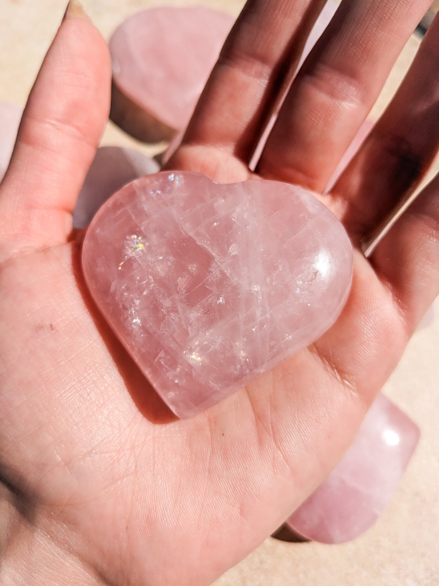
Comparing the rose quartz heart at pixel 214,279 with the blurred rose quartz stone in background at pixel 360,477, the nearer to the camera is the rose quartz heart.
Going straight from the blurred rose quartz stone in background at pixel 360,477 to the rose quartz heart at pixel 214,279 covers 3.2 in.
The actual distance between the surface at 338,382 and the surface at 197,293 is close to 1.7 in.
The distance between the camera and the surface at 197,293 comes out to 6.0 in.
Seen from the camera, the surface at 293,213 lies at a depth of 6.3 in.
The distance from the camera to the surface at 338,382 is 6.6 in.
The distance from the camera to the surface at 32,471 is 5.9 in.
